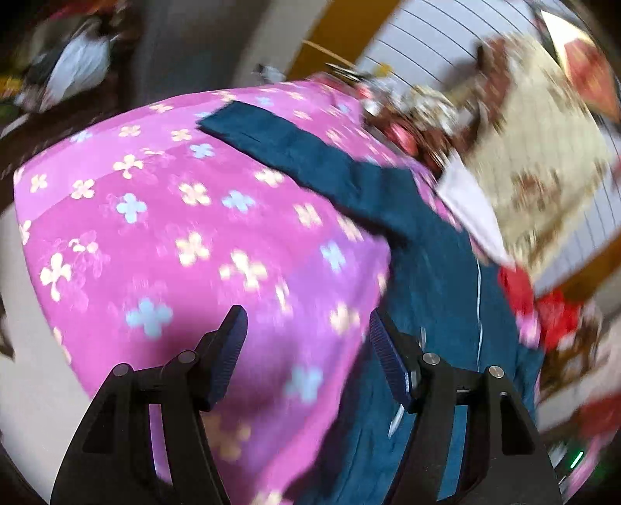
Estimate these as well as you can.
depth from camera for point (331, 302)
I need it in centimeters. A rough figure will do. 27 cm
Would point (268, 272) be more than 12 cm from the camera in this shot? Yes
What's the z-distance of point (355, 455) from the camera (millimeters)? 159 mm
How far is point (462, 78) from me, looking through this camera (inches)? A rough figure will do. 28 in
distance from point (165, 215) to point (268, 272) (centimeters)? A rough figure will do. 13 cm
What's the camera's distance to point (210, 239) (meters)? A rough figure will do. 0.24 m
